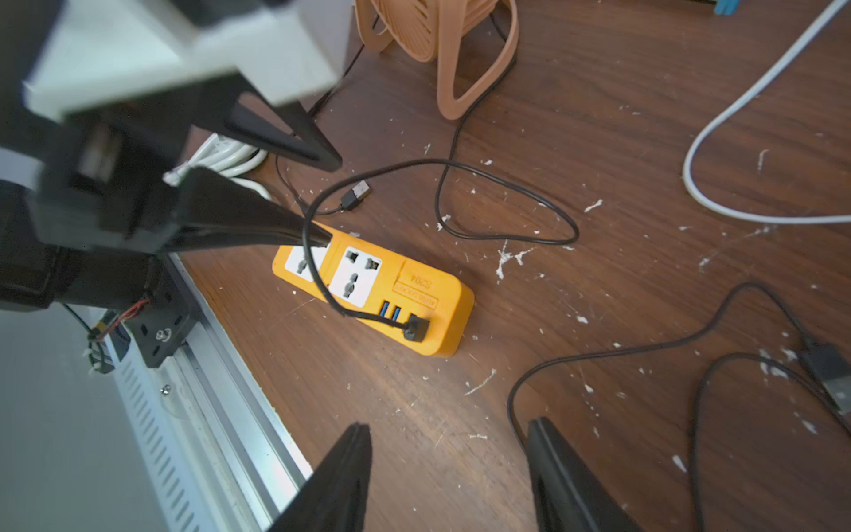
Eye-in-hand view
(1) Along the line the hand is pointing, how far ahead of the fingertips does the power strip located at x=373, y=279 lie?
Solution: The power strip located at x=373, y=279 is 0.115 m ahead.
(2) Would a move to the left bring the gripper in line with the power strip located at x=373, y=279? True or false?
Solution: true
